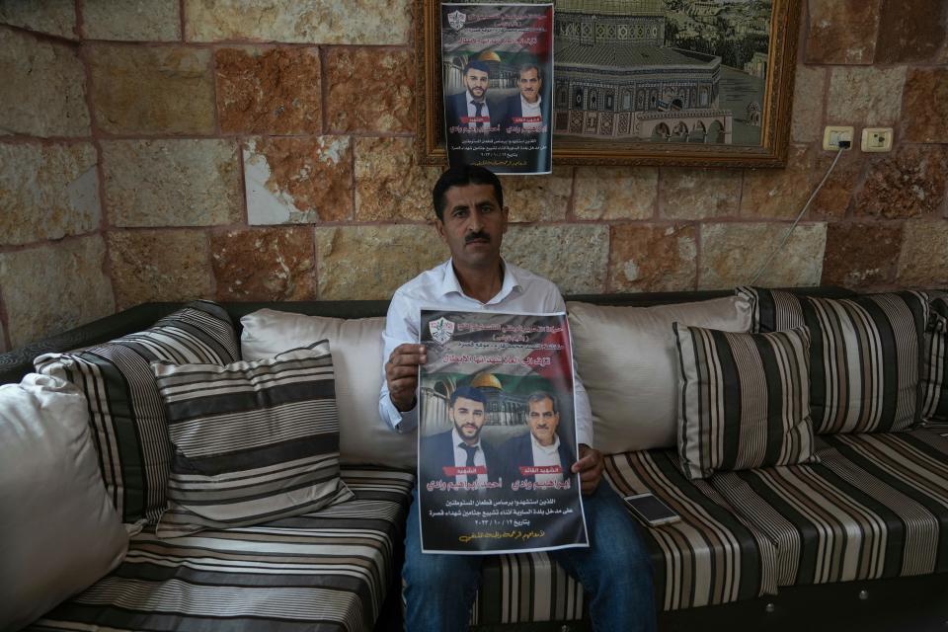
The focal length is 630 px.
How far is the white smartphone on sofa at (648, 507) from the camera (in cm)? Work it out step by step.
Opposite edges: (623, 498), (681, 519)
True size ~ 15.0 cm
Size in the image = sqrt((681 - 623)**2 + (519 - 498)**2) = 62 px
Distance from the camera = focal length * true size / size in the image = 630 * 15.0 / 62 = 152.4 cm
